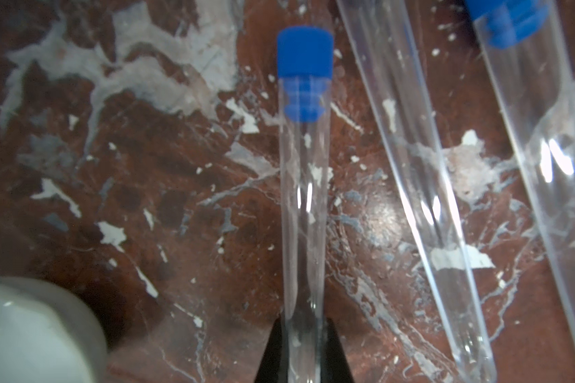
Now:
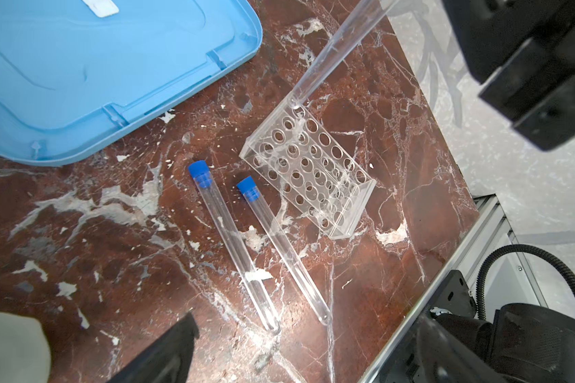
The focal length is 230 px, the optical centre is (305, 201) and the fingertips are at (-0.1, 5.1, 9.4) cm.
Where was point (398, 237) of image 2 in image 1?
out of view
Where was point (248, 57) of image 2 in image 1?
out of view
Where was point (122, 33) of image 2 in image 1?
out of view
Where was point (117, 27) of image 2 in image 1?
out of view
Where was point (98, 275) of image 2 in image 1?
[152, 216]
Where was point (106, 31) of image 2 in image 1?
out of view
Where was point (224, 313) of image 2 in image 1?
[374, 317]
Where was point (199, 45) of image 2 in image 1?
out of view
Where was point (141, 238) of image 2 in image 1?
[210, 148]
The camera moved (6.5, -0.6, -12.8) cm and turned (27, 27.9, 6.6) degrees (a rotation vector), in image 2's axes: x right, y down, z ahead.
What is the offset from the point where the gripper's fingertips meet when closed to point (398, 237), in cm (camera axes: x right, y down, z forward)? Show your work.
In image 1: out of view, so can't triangulate
Estimated depth ≈ 31.6 cm
Right of the camera ≈ 12.9 cm
Down from the camera ≈ 4.6 cm
Offset = (right, down, depth) - fingertips = (12.9, 4.6, 31.6) - (-0.1, 5.1, 9.4) = (13.0, -0.5, 22.2) cm
Between the fingers? no
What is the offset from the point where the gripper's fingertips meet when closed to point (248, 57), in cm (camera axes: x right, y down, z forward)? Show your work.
In image 1: out of view, so can't triangulate
Estimated depth ≈ 24.2 cm
Right of the camera ≈ -6.0 cm
Down from the camera ≈ -14.2 cm
Offset = (right, down, depth) - fingertips = (-6.0, -14.2, 24.2) - (-0.1, 5.1, 9.4) = (-5.9, -19.3, 14.8) cm
Between the fingers? no
